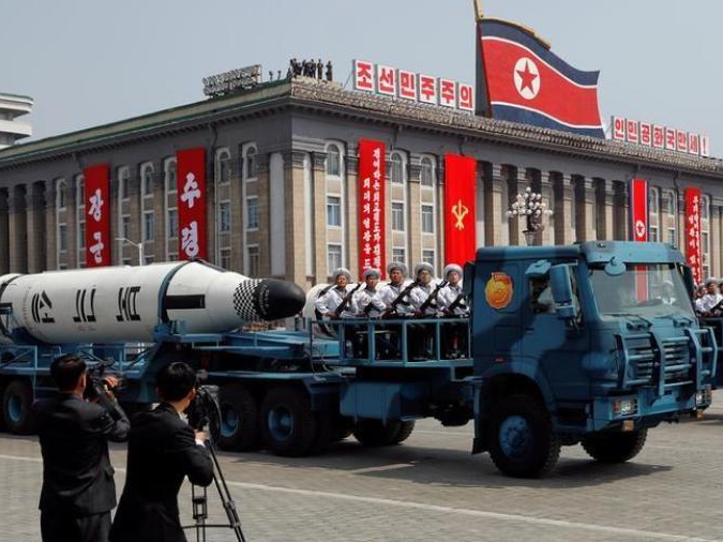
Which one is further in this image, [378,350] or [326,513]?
[378,350]

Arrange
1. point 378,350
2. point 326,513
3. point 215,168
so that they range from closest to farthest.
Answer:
point 326,513 → point 378,350 → point 215,168

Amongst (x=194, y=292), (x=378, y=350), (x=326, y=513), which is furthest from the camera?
(x=194, y=292)

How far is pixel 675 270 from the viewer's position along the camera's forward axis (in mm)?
14743

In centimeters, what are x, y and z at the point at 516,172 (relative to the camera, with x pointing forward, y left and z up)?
(7407, -1041, 657)

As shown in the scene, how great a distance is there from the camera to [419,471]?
15.2 m

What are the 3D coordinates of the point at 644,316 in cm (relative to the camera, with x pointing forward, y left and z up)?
(1386, -355, -57)

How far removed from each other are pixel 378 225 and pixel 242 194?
26.1ft

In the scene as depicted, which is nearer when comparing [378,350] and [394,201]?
[378,350]

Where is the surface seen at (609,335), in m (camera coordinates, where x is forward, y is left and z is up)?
(13.33, -3.00, -0.78)

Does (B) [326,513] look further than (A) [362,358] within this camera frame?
No

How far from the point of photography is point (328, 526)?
1106 centimetres

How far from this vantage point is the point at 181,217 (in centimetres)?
6543

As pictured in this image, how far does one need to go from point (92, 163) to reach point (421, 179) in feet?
70.8

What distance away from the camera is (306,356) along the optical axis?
17520 mm

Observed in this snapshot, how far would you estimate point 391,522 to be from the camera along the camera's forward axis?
37.0 feet

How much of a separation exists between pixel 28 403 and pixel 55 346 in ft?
4.89

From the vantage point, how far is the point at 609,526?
10.7 meters

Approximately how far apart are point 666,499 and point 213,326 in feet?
31.1

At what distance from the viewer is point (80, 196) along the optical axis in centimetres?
7416

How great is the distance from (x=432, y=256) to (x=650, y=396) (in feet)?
182

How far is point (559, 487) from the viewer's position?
13355 mm

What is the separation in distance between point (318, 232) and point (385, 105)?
8593mm
